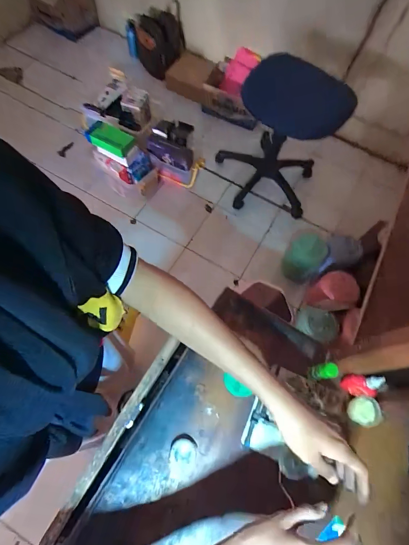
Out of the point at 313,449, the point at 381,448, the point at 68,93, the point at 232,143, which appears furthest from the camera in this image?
the point at 232,143

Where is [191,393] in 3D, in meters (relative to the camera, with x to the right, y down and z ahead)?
(-0.021, 0.190, 0.480)

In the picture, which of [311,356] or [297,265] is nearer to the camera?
[311,356]

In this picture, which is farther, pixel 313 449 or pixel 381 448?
pixel 381 448

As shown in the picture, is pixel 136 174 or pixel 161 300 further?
pixel 136 174

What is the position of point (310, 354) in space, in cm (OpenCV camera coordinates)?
(17.4, 13.5, 50.4)

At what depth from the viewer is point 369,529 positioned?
0.42 m

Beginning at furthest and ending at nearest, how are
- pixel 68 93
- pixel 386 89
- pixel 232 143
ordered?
1. pixel 232 143
2. pixel 68 93
3. pixel 386 89

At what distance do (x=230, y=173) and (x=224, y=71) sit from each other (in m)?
0.56

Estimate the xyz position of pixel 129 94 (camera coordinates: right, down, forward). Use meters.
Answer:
(-0.331, -0.792, 1.356)

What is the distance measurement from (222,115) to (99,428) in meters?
1.54

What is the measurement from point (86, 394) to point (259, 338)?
295 mm

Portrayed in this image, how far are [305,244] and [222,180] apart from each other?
512mm

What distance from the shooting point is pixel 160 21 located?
140.2cm

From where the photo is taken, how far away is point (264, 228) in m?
1.50

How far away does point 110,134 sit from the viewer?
1219 millimetres

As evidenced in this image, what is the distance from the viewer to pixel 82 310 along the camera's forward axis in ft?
0.97

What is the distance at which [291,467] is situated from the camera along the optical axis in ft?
1.44

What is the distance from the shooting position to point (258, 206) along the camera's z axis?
151.4 centimetres

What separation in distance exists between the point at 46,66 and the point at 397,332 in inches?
74.59

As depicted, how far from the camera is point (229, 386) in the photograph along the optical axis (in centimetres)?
46.8

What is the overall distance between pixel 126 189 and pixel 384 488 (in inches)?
51.85

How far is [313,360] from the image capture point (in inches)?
19.66
